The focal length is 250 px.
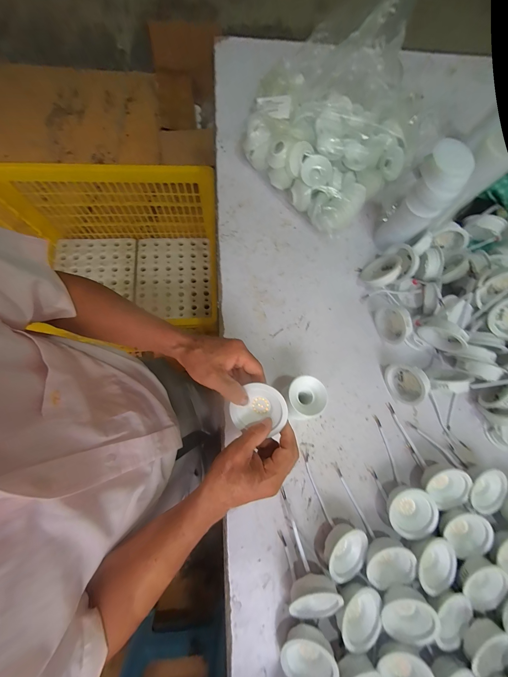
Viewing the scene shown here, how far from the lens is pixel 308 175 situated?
47.9cm

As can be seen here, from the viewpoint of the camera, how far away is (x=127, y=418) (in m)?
0.308

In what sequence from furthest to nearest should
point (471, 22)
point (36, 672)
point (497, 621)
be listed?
point (471, 22) → point (497, 621) → point (36, 672)

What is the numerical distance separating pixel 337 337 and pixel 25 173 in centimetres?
120.0

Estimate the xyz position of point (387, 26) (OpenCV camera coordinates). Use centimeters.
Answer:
(21.8, -51.0, 40.2)

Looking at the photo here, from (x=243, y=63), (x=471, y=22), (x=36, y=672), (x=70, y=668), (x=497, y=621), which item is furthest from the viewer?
(x=471, y=22)

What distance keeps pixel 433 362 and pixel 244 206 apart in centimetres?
48.9

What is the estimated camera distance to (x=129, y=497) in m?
0.275

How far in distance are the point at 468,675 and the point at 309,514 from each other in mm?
266

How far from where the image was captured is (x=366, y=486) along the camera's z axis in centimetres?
40.0

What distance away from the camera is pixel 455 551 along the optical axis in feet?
1.225

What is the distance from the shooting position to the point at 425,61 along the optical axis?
700mm

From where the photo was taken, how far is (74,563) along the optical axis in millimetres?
214

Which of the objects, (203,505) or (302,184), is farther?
(302,184)

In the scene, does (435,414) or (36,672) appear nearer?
(36,672)

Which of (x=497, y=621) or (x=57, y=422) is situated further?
(x=497, y=621)

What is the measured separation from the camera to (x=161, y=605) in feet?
3.007

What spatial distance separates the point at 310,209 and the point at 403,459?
487 millimetres

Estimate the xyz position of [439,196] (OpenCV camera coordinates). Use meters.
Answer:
(0.295, -0.226, 0.391)

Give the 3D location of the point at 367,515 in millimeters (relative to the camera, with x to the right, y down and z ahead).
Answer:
(181, 282, 392)

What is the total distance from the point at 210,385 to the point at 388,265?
1.357 ft

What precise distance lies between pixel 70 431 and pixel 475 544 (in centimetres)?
57.3

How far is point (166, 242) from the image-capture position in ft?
4.132
